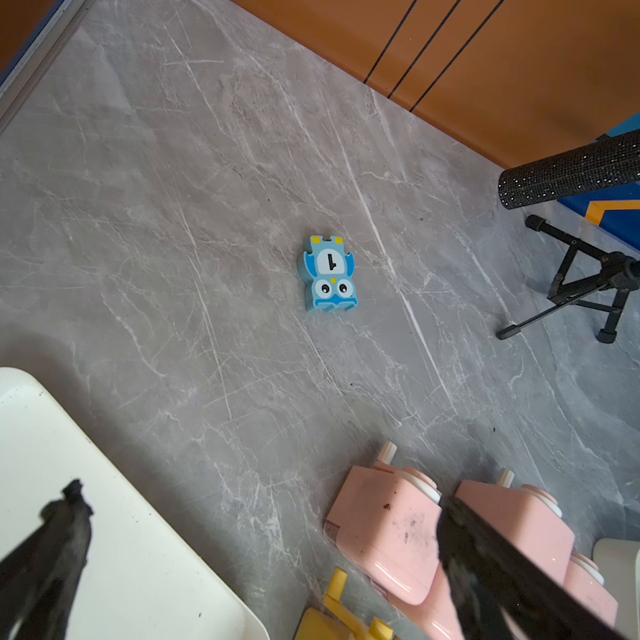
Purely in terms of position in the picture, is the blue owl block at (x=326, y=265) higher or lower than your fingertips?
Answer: Higher.
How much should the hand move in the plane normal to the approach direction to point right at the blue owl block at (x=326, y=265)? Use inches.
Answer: 2.2 in right, then 1.2 in down.
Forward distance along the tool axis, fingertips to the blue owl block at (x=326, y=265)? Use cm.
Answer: 27.0 cm.
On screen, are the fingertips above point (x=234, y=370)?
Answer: No.
